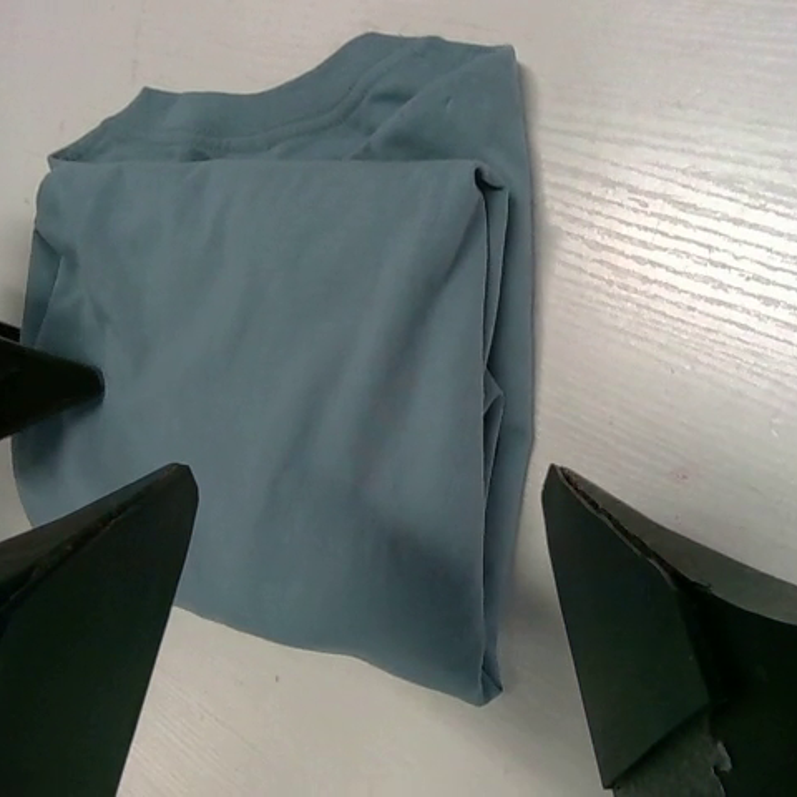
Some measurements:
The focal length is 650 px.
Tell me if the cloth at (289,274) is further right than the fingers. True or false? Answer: false
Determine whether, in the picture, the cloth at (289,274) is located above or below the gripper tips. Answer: above
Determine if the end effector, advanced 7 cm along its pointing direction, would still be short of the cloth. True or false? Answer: true
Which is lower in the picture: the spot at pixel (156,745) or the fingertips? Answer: the spot at pixel (156,745)
